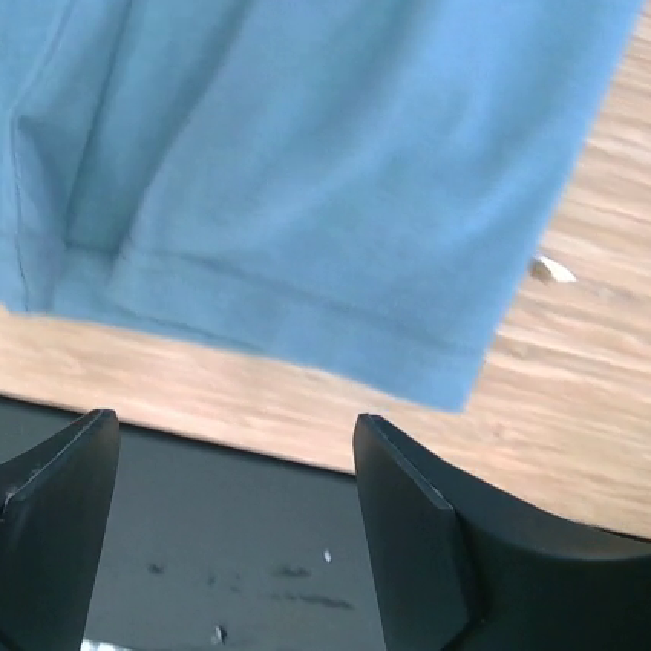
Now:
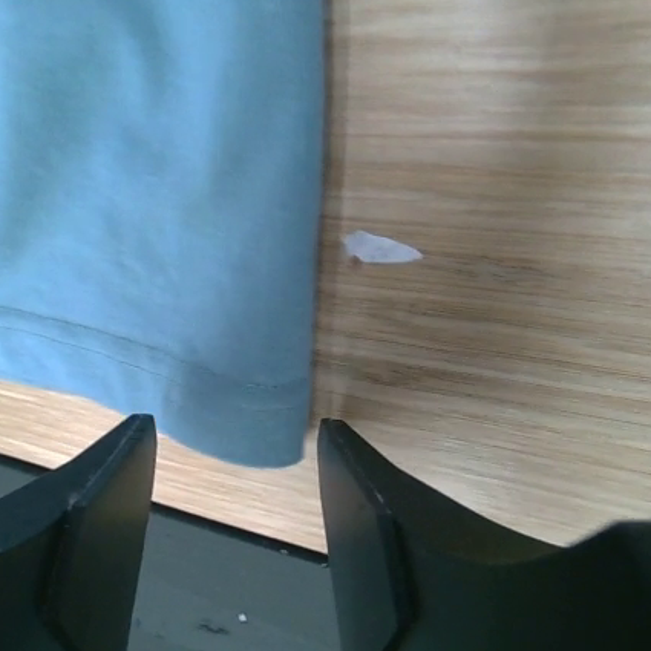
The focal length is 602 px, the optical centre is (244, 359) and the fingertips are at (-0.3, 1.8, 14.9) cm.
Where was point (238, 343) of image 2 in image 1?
[449, 319]
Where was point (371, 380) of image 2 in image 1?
[512, 355]
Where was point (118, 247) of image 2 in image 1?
[375, 237]
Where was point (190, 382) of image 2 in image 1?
[396, 341]
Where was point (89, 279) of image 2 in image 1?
[330, 256]
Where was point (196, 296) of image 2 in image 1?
[429, 281]
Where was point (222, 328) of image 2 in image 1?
[445, 304]
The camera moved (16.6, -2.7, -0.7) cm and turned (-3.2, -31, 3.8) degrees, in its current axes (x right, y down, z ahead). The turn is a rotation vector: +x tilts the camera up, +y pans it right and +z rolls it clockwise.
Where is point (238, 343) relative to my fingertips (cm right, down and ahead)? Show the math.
Same point in image 1: (449, 319)
Lens distortion: small
With the camera's turn undone = (449, 319) rotated by (3.2, 31, -3.8) degrees = (954, 223)
Parallax in x = 954 - 238 = 716 px
Pixels from centre = 954 - 244 = 710 px
Depth = (focal length · move right - pixels from centre · move ahead) / parallax = (602 · 16.6 - 710 · (-0.7)) / 716 = (9993.2 - (-497)) / 716 = 10490.2 / 716 = 14.7 cm
Right of the camera = (x - centre x) · depth / focal length = (238 - 244) · 14.7 / 602 = -0.1 cm
Down from the camera = (y - centre y) · depth / focal length = (343 - 359) · 14.7 / 602 = -0.4 cm
From the fingertips = (right, down, depth) - fingertips = (-0.1, -0.4, 14.7) - (-0.3, 1.8, 14.9) = (0.2, -2.2, -0.2) cm
Is that point where the fingertips would close? no
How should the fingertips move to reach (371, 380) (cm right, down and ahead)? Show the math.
Same point in image 1: (512, 355)
Lens distortion: small
With the camera's turn undone = (512, 355) rotated by (3.2, 31, -3.8) degrees = (1103, 264)
Parallax in x = 1103 - 371 = 732 px
Pixels from centre = 1103 - 244 = 859 px
Depth = (focal length · move right - pixels from centre · move ahead) / parallax = (602 · 16.6 - 859 · (-0.7)) / 732 = (9993.2 - (-601.3)) / 732 = 10594.5 / 732 = 14.5 cm
Right of the camera = (x - centre x) · depth / focal length = (371 - 244) · 14.5 / 602 = 3.1 cm
Down from the camera = (y - centre y) · depth / focal length = (380 - 359) · 14.5 / 602 = 0.5 cm
From the fingertips = (right, down, depth) - fingertips = (3.1, 0.5, 14.5) - (-0.3, 1.8, 14.9) = (3.4, -1.3, -0.4) cm
Is that point where the fingertips would close? maybe
